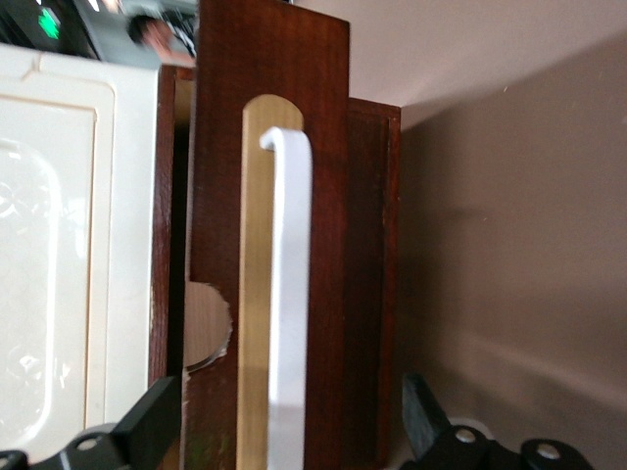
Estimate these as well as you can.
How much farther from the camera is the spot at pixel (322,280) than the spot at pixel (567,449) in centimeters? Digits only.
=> 9.8
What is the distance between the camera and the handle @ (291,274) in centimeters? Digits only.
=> 15.4
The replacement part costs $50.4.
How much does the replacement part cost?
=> The replacement part costs $50.4.
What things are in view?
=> A dark reddish-brown wooden piece with a white handle on a tan strip, a glossy white panel, a brownish surface, black gripper fingers and part of a person are in view.
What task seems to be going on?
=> The gripper seems to be approaching a handle, perhaps to open or close the wooden piece it is fixed to.
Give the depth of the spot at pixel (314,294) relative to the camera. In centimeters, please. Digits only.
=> 19.1
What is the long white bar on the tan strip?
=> It is a handle with a bent end.
